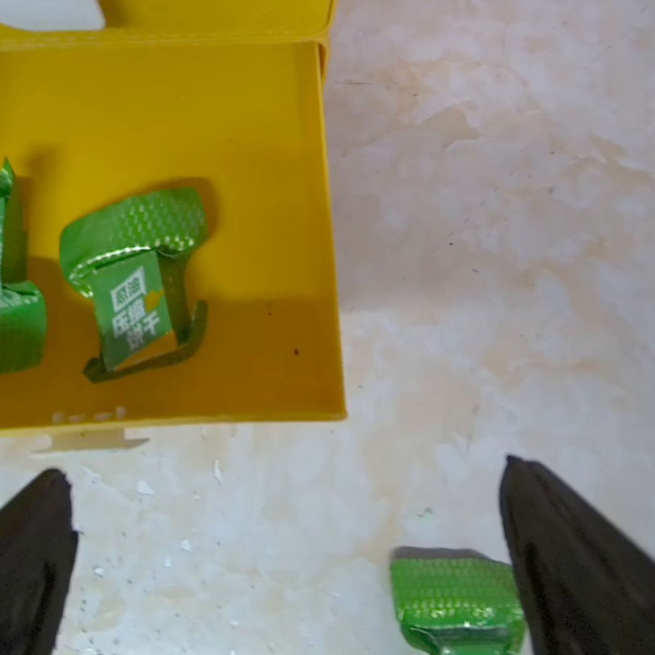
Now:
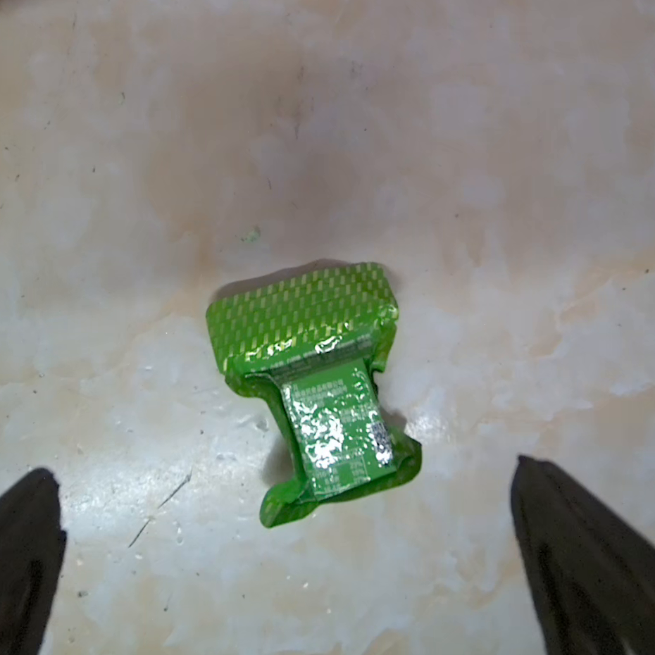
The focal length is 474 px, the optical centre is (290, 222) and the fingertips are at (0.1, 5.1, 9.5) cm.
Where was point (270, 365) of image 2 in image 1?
[430, 626]
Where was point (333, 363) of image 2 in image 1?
[478, 641]
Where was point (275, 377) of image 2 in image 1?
[434, 637]
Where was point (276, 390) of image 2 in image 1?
[436, 650]
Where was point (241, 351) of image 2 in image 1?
[413, 607]
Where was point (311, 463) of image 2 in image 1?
out of view
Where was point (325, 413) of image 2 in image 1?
out of view
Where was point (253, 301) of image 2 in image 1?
[425, 569]
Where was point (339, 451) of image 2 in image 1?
out of view
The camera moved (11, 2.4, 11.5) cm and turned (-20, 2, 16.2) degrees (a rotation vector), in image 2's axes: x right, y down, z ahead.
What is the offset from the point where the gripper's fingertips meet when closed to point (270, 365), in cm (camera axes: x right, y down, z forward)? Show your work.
Match in image 1: (430, 626)
Lens distortion: small
With the camera's turn undone = (430, 626) rotated by (20, -2, -16.2) degrees = (456, 358)
Disparity in x = 456 - 270 = 186 px
Pixels from centre = 456 - 290 = 166 px
Depth = (focal length × move right - pixels from centre × move ahead) / disparity = (474 × 11 - 166 × 11.5) / 186 = (5214 - 1909) / 186 = 3305 / 186 = 17.8 cm
Right of the camera ≈ -0.8 cm
Down from the camera ≈ 5.0 cm
From the fingertips = (right, down, depth) - fingertips = (-0.8, 5.0, 17.8) - (0.1, 5.1, 9.5) = (-0.9, -0.1, 8.3) cm
Is that point where the fingertips would close? no
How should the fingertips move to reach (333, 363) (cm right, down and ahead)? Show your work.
Match in image 1: (478, 641)
Lens distortion: small
With the camera's turn undone = (478, 641) rotated by (20, -2, -16.2) degrees = (495, 357)
Disparity in x = 495 - 333 = 162 px
Pixels from centre = 495 - 290 = 205 px
Depth = (focal length × move right - pixels from centre × move ahead) / disparity = (474 × 11 - 205 × 11.5) / 162 = (5214 - 2357.5) / 162 = 2856.5 / 162 = 17.6 cm
Right of the camera ≈ 1.6 cm
Down from the camera ≈ 4.9 cm
From the fingertips = (right, down, depth) - fingertips = (1.6, 4.9, 17.6) - (0.1, 5.1, 9.5) = (1.5, -0.2, 8.1) cm
Is that point where the fingertips would close? no
